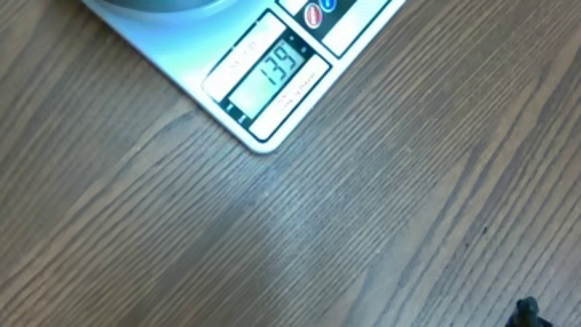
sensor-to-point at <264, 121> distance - 0.325 m.
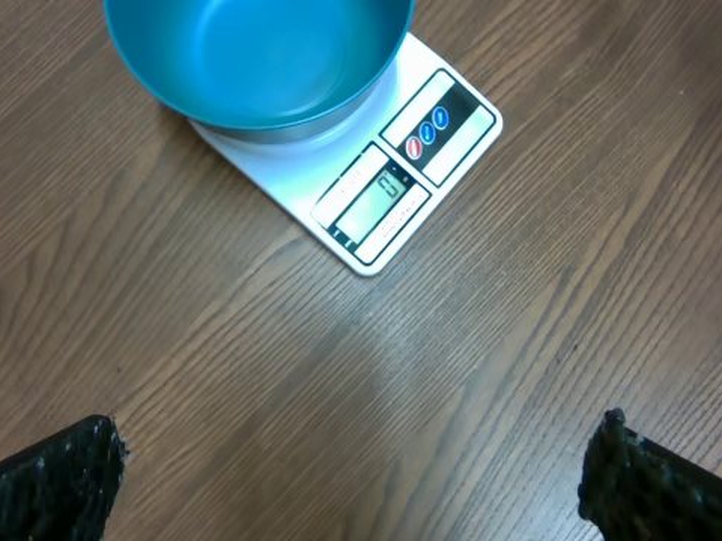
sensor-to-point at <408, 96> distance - 0.338 m.
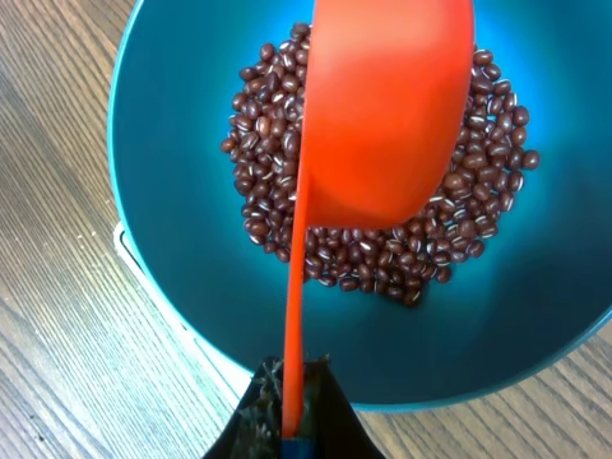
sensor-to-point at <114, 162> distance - 0.136 m.
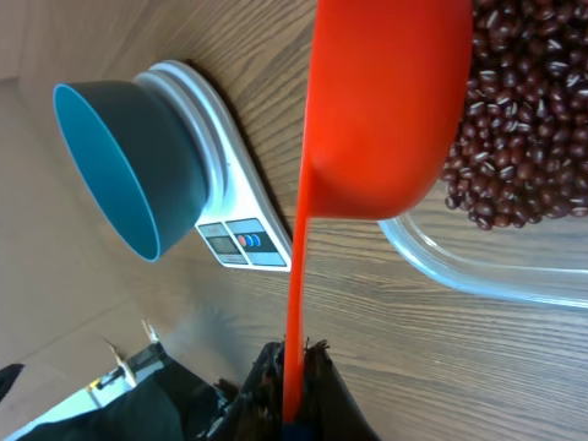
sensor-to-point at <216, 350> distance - 0.749 m.
